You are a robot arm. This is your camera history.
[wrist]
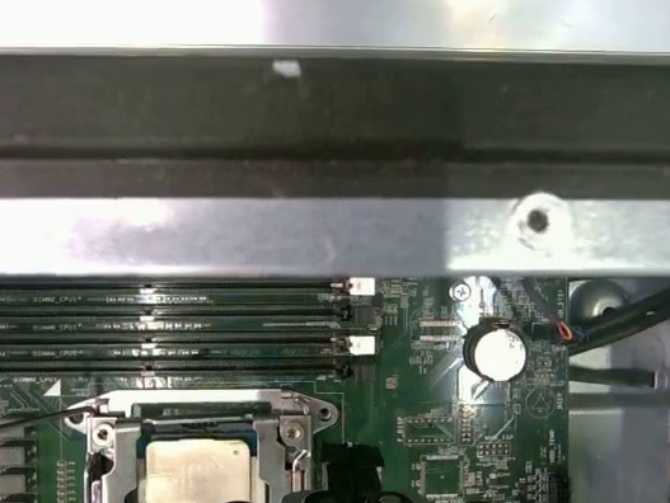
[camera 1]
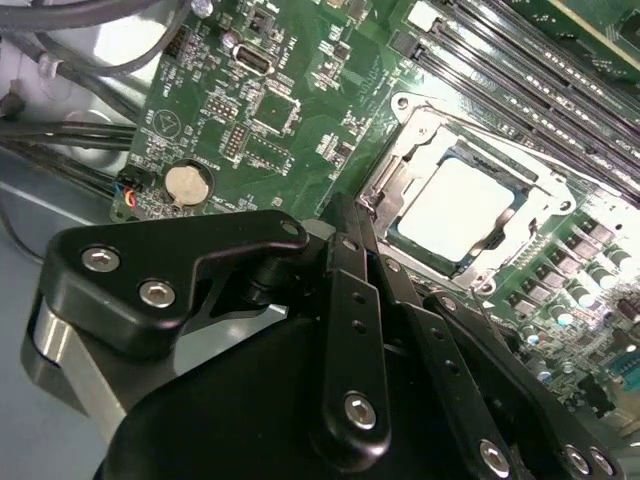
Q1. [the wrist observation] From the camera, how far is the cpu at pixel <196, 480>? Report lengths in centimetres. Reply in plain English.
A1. 17.9 cm or so.

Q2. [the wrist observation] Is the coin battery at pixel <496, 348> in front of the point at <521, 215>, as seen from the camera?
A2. nope

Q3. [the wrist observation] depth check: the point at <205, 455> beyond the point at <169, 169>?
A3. yep

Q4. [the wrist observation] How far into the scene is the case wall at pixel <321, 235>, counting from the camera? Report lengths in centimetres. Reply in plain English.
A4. 4.4 cm from the camera.

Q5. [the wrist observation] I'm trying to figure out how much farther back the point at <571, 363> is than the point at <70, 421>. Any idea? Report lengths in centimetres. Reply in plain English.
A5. By about 3.1 cm.

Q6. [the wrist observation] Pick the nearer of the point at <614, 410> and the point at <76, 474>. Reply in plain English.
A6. I'd say the point at <76, 474>.

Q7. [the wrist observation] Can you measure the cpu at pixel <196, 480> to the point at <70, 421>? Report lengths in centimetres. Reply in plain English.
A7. Just about 5.3 cm.

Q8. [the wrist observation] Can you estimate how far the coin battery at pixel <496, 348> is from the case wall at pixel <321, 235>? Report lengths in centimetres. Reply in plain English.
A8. Looks like 16.5 cm.

